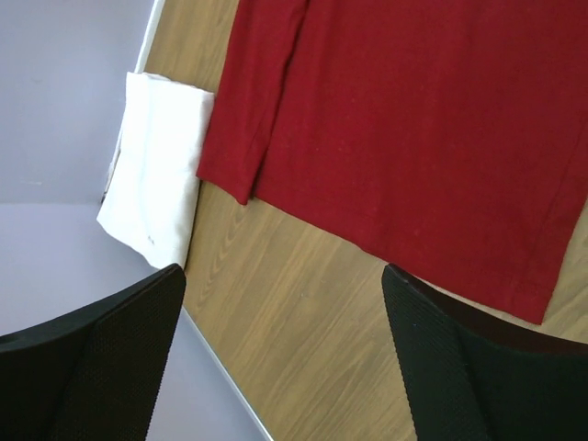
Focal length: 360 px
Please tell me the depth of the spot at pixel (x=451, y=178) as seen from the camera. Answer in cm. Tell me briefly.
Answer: Close to 28.1 cm.
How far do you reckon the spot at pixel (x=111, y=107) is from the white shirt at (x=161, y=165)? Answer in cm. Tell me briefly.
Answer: Estimated: 22.2 cm.
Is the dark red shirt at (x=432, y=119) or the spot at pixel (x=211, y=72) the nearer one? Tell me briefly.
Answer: The dark red shirt at (x=432, y=119) sits closer.
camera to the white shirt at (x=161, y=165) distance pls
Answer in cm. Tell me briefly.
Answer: I'd say 47.7 cm.
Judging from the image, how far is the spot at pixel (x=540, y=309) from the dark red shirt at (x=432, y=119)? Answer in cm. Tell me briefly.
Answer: Close to 16.1 cm.
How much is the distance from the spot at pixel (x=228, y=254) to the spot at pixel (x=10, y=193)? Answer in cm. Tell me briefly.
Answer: About 41.6 cm apart.
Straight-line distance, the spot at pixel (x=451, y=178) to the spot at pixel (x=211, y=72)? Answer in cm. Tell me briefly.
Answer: Estimated: 33.4 cm.
